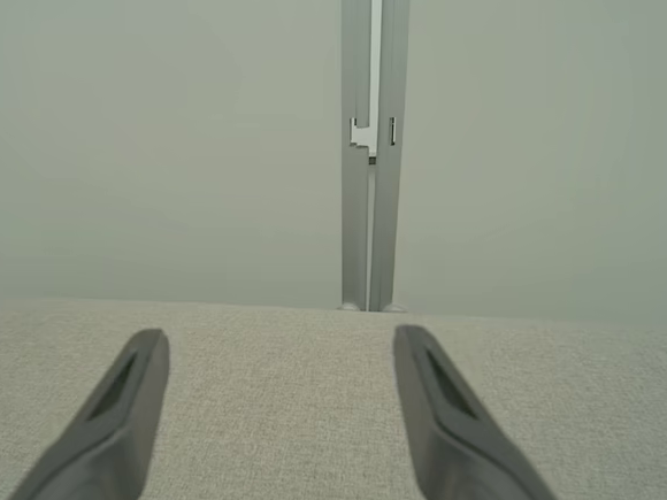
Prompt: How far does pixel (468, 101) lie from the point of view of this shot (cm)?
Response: 73.8

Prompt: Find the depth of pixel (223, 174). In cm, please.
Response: 79.7

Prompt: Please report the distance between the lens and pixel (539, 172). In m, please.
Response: 0.754

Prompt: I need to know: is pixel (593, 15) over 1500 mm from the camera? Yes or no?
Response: no

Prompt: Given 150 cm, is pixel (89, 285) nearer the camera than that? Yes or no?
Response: yes

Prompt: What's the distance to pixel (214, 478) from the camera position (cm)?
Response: 30.0

